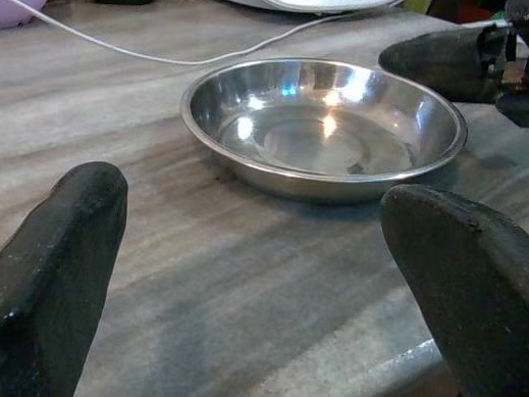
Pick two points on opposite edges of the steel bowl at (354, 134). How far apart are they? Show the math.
True span ≈ 13.8 cm
Edges: (181, 113), (461, 148)
Span in pixels = √((461 - 181)² + (148 - 113)²) = 282 px
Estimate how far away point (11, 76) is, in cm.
35.1
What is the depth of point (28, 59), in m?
0.386
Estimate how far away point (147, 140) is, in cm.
25.7
